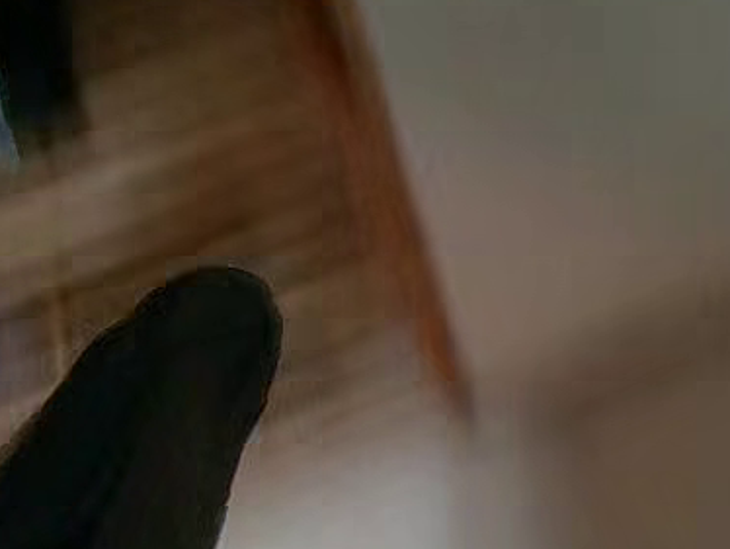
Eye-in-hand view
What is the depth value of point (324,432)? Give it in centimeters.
Around 88.2cm.

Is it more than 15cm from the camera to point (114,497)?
nope

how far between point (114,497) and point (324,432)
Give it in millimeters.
Straight line: 832mm.

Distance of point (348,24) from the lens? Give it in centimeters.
It's 38.6cm away.

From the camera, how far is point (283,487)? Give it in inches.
Maybe 34.3in.

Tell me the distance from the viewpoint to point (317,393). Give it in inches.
Point (317,393) sits about 31.6in away.

